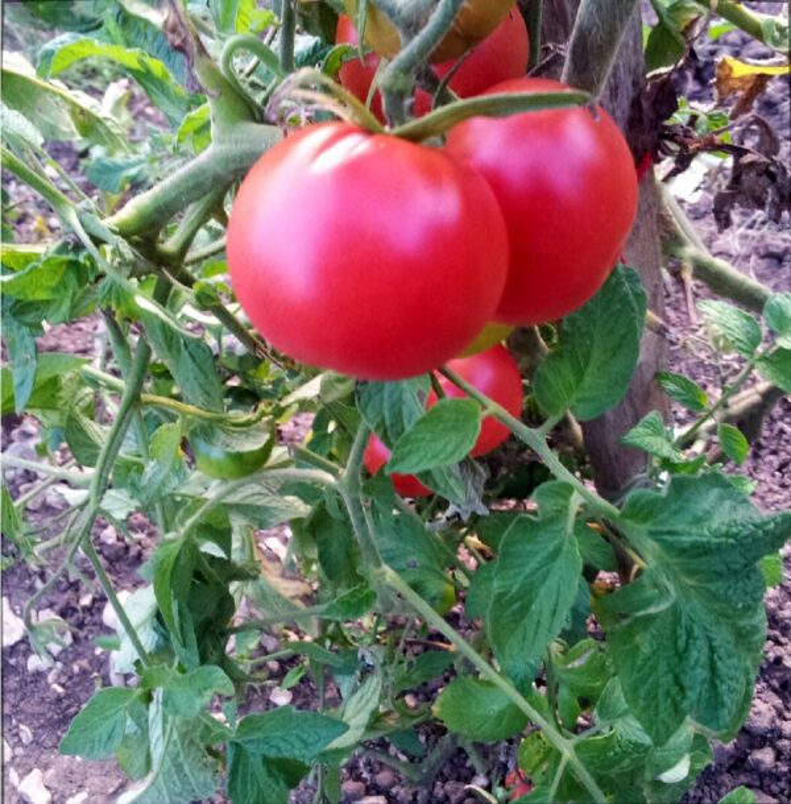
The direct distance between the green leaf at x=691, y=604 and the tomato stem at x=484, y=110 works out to 0.175 m.
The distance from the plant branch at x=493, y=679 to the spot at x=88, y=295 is 0.199 m.
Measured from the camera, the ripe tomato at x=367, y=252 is 0.374 m away.
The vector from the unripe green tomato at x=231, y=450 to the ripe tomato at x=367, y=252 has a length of 0.180 m.
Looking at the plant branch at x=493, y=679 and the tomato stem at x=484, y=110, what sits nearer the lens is the tomato stem.
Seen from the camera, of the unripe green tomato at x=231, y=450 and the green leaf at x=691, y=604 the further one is the unripe green tomato.
